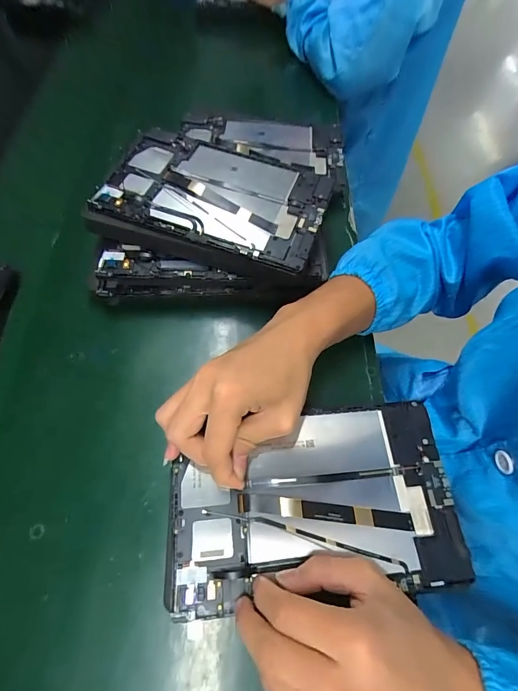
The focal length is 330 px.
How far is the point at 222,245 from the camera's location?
0.345 metres

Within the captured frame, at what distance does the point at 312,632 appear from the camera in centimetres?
19.9

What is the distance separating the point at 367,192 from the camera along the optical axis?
0.882m

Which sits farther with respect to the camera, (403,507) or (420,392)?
(420,392)

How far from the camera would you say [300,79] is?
0.825 metres

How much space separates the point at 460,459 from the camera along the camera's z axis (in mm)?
359

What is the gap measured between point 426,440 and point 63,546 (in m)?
0.333

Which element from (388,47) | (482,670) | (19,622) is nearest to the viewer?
(482,670)

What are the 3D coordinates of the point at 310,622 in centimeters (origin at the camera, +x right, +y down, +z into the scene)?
(3.1, 16.8, 20.3)

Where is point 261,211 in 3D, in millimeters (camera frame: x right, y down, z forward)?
(3, -147, 367)

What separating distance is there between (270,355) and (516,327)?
18.8 cm

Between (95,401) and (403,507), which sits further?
(95,401)

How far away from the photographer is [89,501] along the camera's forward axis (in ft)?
0.985

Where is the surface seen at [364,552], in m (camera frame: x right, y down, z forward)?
(0.087, 0.170, 0.275)

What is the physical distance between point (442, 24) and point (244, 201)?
546 millimetres

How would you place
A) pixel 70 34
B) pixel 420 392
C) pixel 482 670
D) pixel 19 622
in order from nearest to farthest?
1. pixel 482 670
2. pixel 19 622
3. pixel 420 392
4. pixel 70 34

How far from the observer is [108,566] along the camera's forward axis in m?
0.279

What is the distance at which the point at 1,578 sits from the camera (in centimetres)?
27.3

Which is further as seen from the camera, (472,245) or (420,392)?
(420,392)

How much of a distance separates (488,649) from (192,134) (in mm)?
640

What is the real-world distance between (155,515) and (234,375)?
15.8cm

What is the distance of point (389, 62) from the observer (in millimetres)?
553

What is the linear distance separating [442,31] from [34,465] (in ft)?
2.941
